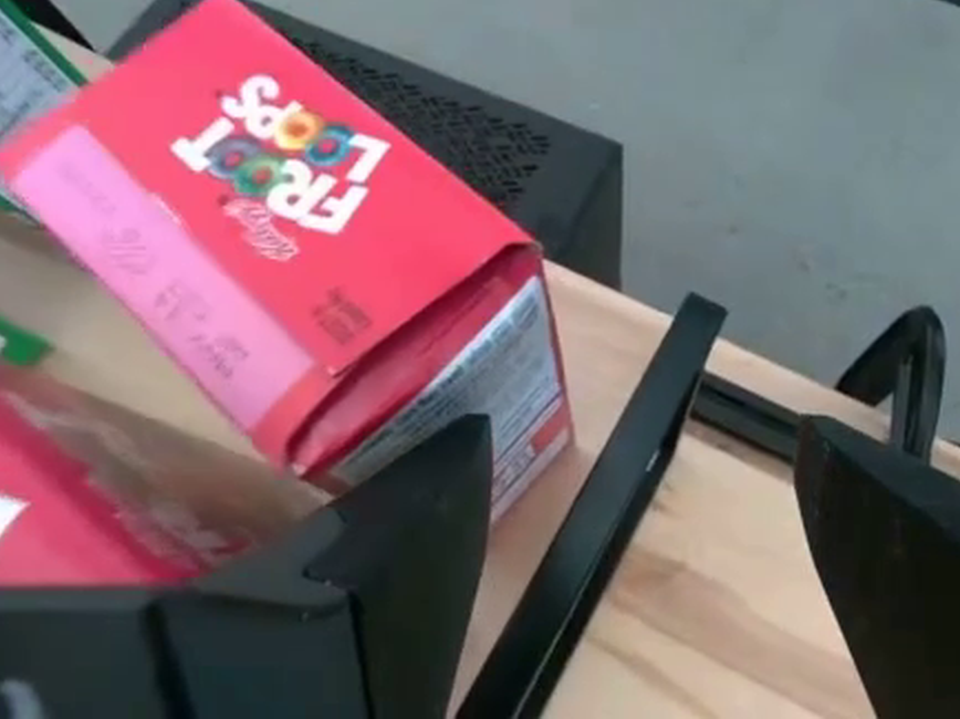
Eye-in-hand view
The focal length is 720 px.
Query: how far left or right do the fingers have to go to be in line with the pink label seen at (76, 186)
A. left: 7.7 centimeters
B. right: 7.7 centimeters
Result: A
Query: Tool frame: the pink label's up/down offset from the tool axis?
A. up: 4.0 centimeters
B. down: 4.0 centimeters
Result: A
